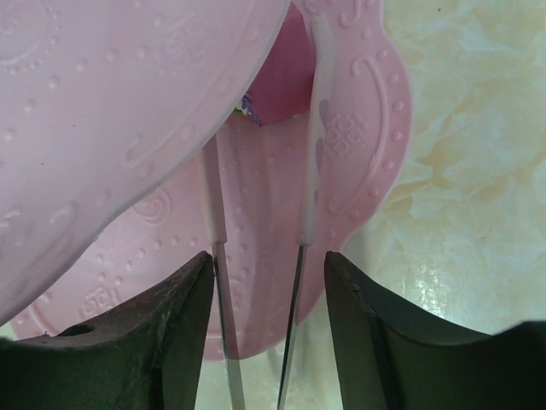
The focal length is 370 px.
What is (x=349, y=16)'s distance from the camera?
168 mm

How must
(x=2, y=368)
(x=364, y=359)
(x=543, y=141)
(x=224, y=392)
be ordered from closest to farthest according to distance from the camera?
(x=2, y=368) < (x=364, y=359) < (x=543, y=141) < (x=224, y=392)

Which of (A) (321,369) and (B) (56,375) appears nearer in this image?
(B) (56,375)

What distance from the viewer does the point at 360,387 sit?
0.09m

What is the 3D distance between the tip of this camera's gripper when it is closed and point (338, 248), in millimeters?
37

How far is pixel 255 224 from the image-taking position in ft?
0.58

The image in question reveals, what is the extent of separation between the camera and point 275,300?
17.5 centimetres

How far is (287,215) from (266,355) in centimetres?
6.9

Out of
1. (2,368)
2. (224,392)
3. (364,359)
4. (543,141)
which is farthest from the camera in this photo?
(224,392)

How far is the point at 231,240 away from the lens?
0.591 ft

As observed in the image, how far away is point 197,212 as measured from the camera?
18.5cm

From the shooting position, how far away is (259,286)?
0.577 ft

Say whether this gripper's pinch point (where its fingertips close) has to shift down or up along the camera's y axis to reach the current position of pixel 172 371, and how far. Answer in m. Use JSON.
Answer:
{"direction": "down", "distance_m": 0.018}

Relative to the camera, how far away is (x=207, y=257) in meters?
0.14

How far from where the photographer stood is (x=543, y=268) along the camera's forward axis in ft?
0.52

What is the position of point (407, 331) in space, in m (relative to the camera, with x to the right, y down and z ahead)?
(0.026, 0.024, 0.069)

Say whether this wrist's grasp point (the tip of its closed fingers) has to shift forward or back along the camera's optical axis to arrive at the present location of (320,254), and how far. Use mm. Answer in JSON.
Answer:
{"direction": "forward", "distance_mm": 22}

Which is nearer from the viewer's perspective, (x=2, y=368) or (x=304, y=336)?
(x=2, y=368)

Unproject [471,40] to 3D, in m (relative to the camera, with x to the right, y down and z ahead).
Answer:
(0.092, -0.076, 0.167)

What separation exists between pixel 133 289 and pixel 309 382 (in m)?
0.10

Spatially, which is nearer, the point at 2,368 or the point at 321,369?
the point at 2,368

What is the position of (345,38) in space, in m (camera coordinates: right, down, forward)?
(0.034, -0.076, 0.168)

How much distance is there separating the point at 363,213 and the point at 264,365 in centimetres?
8.8

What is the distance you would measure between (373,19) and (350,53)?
0.02 m

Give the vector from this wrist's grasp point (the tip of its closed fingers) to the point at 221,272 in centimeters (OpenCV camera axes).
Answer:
(-2.4, 1.1, 3.1)

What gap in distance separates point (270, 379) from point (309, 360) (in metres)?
0.02
